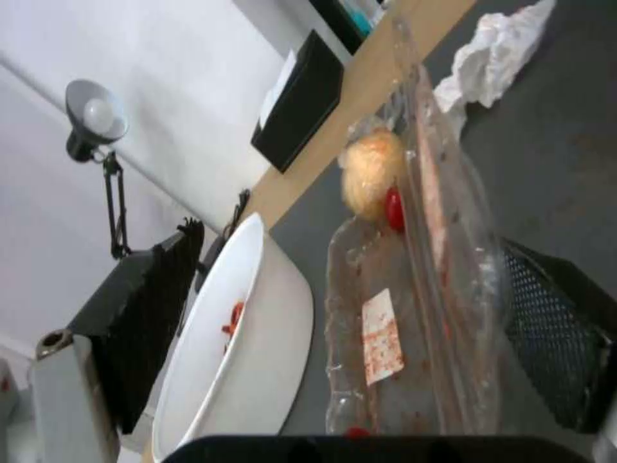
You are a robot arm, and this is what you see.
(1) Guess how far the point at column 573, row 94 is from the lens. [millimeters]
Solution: About 213 millimeters.
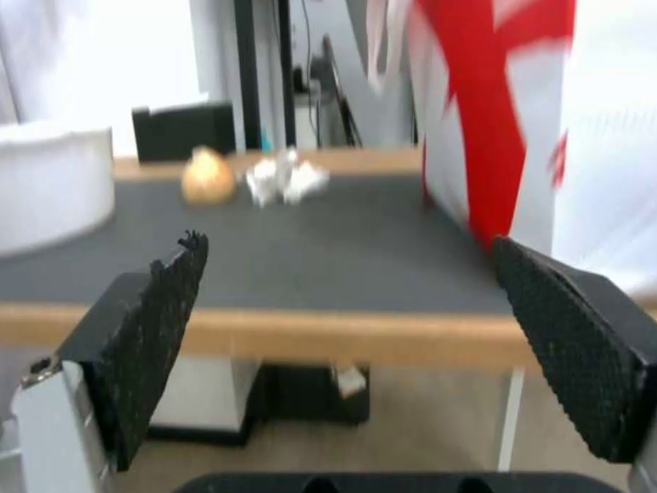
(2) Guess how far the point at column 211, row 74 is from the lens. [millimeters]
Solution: About 1011 millimeters.
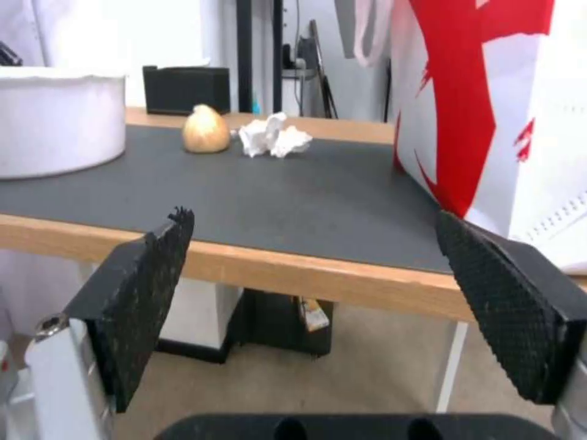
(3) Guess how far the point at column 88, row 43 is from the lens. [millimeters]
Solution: About 969 millimeters.
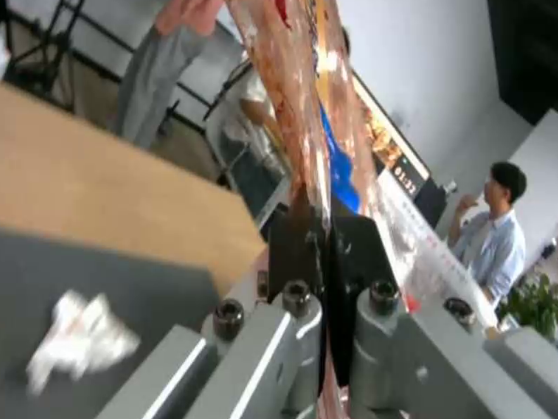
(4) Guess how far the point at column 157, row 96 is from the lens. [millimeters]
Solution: About 2063 millimeters.
